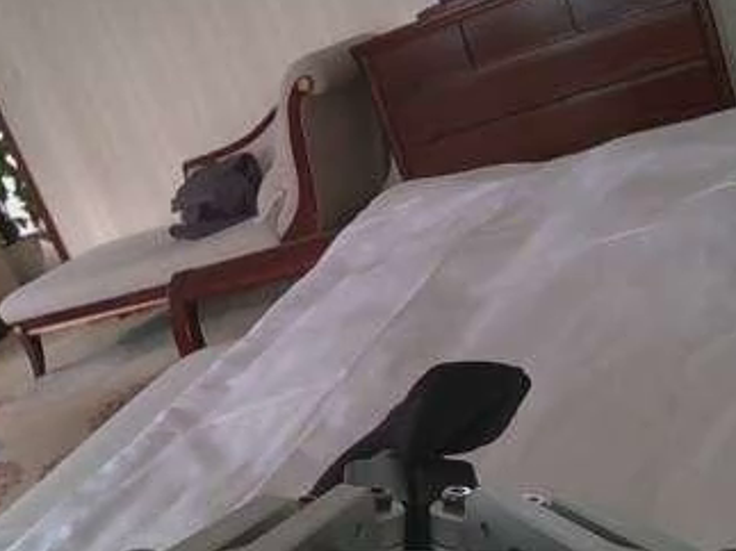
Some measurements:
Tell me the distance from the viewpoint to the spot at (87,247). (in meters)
4.542 m.

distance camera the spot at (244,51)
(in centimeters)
382.4 cm.

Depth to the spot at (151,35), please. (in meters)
3.957 m.

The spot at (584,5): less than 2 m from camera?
No.

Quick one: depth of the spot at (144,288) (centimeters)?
353.2 cm.

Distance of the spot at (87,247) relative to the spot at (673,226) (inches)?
158.0 in.

